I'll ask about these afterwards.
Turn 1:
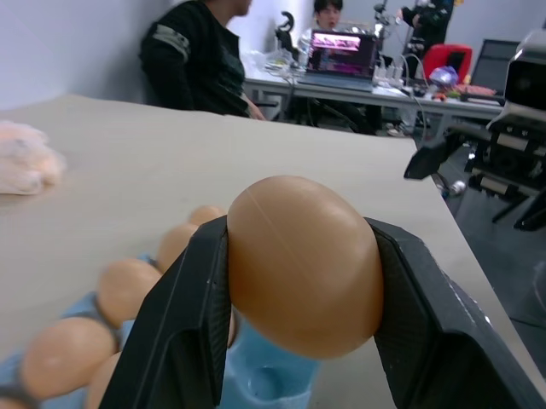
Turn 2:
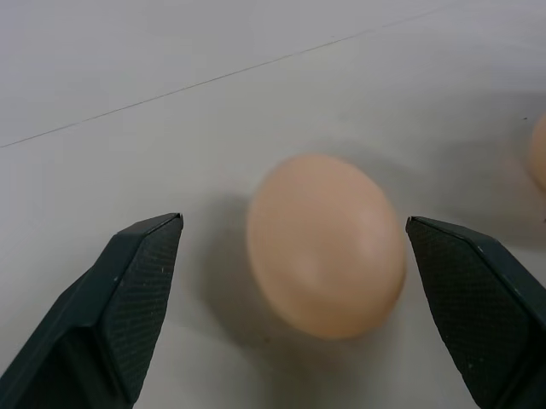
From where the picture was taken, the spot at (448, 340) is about 7.8 centimeters away.
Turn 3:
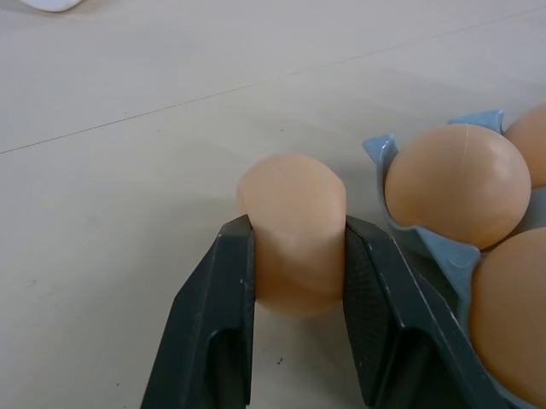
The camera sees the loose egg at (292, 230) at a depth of 8.6 centimeters.
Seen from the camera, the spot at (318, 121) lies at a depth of 16.9 centimeters.
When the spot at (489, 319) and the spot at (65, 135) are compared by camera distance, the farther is the spot at (65, 135).
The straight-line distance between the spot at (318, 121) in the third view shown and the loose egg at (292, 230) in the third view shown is 9.9 centimeters.
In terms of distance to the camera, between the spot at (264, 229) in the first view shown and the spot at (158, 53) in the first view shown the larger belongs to the spot at (158, 53) in the first view shown.
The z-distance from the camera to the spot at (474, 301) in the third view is 8.4 centimeters.
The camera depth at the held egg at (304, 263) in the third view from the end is 7.8 centimeters.
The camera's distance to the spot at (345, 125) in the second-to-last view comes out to 15.1 centimeters.
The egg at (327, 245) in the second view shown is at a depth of 8.3 centimeters.
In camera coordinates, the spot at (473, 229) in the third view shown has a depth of 9.1 centimeters.
